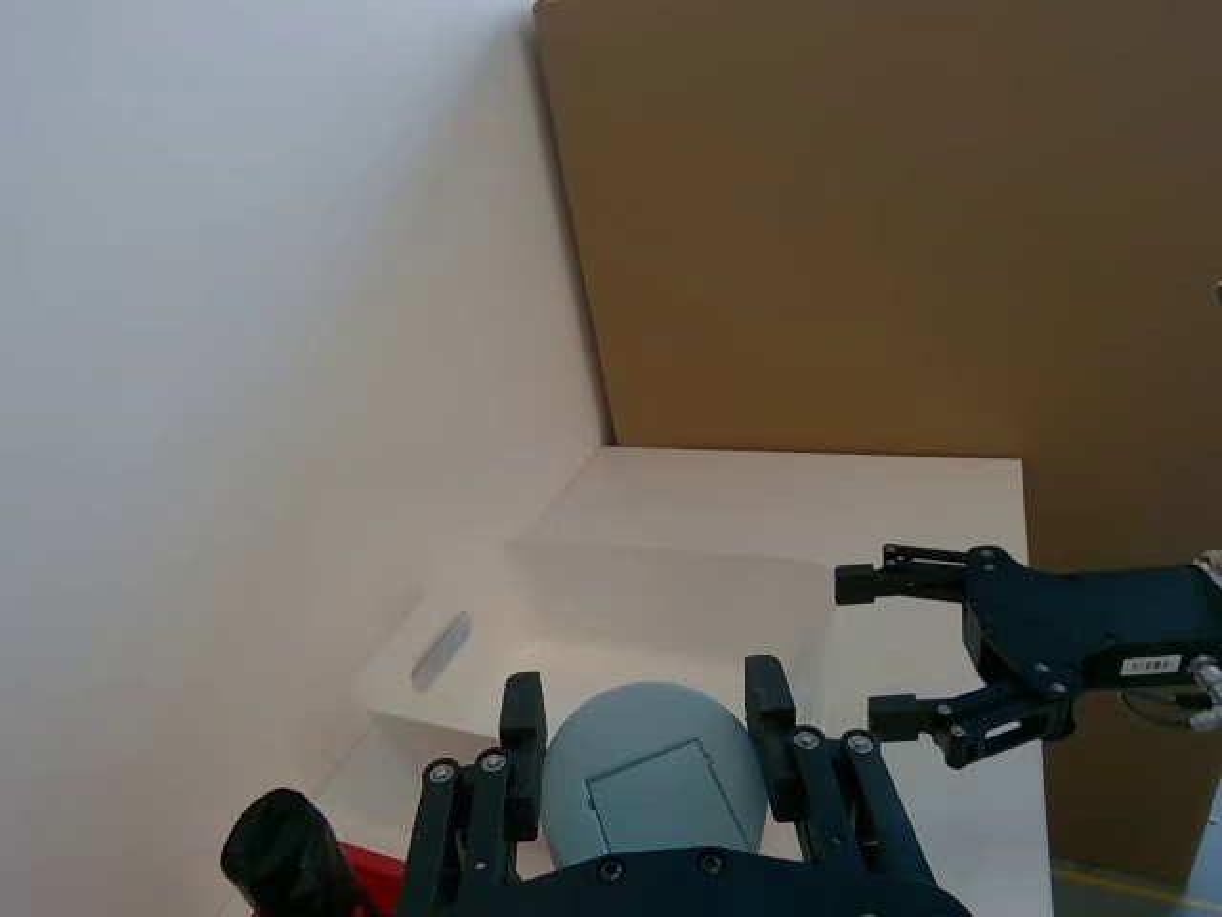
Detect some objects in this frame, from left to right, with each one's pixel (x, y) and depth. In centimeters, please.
red and black object: [281, 854]; 33.9 cm
white plastic bin: [590, 618]; 62.9 cm

